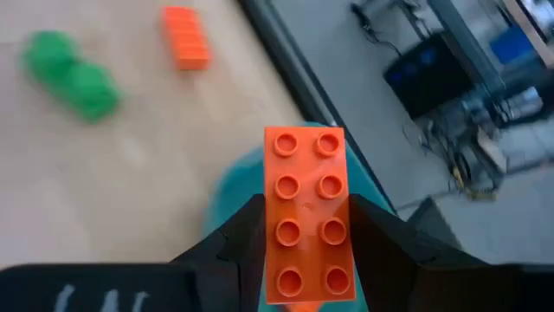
Input: Guess how far the surface at [348, 83] is from the lens. No need to be exact.
Output: 2.0 meters.
Input: Camera-to-surface at [345, 109] range? No need to be exact.
Output: 1.8 meters.
Input: Guess how far the surface at [456, 188] is from the lens. No need to be exact.
Output: 2.3 meters.
Input: How much distance separates the camera from the surface at [473, 175]? No need to be exact.
Output: 2.5 meters.
Input: Is the surface at [267, 131] less than 0.2 meters from the camera?
Output: Yes.
Input: How far is it from the surface at [423, 195] over to the surface at [456, 188]? No need to be exact.
Output: 0.5 meters.
